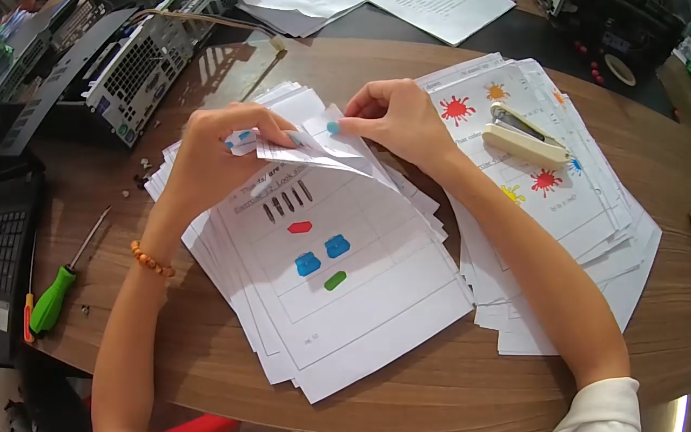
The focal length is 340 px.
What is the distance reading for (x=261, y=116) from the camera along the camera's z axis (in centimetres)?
22.3

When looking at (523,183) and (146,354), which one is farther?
(523,183)

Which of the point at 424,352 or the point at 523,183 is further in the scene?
the point at 523,183

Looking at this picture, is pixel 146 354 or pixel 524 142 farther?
pixel 524 142

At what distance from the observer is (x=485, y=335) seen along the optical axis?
25.2 cm

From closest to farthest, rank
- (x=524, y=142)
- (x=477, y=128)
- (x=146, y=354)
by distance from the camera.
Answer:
(x=146, y=354) < (x=524, y=142) < (x=477, y=128)

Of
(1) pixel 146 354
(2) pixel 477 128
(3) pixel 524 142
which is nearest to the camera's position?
(1) pixel 146 354

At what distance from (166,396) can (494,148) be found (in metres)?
0.386

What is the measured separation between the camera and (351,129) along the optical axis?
0.946 feet

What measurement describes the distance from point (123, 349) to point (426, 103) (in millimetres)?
311

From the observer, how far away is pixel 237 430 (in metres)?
0.834

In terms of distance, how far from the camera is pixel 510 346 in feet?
0.809

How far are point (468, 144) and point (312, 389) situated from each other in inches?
10.17

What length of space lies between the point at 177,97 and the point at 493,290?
0.404 meters

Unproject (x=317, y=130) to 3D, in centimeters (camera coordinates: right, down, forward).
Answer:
(-2.6, -8.2, 31.1)

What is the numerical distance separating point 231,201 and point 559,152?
31.2cm

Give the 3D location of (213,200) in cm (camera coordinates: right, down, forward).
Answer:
(-9.8, -1.3, 23.5)

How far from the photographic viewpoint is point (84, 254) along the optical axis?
28.1 centimetres

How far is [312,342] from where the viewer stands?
0.241 m

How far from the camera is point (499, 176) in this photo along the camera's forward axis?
0.289m

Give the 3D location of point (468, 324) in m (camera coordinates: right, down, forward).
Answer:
(0.104, 0.088, 0.255)

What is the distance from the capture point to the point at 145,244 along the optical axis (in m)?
0.218

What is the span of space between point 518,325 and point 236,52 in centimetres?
43.9
